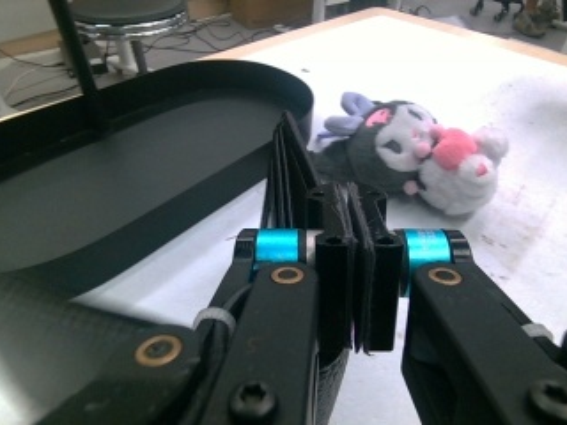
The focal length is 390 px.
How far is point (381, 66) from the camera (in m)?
0.46
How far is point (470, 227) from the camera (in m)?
0.26
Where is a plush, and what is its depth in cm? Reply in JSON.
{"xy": [392, 151], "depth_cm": 24.7}
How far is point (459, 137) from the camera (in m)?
0.24
